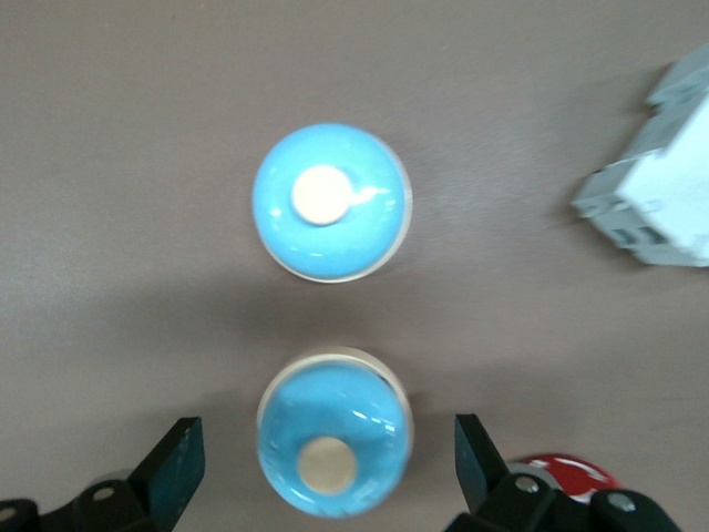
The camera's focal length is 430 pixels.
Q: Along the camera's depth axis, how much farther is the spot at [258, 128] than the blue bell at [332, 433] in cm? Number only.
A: 3.0
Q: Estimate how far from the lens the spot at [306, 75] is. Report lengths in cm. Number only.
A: 17.9
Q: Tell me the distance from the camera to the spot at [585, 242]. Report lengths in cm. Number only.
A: 17.7
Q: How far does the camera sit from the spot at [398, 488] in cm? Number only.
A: 18.5
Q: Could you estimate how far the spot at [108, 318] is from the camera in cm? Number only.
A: 18.6
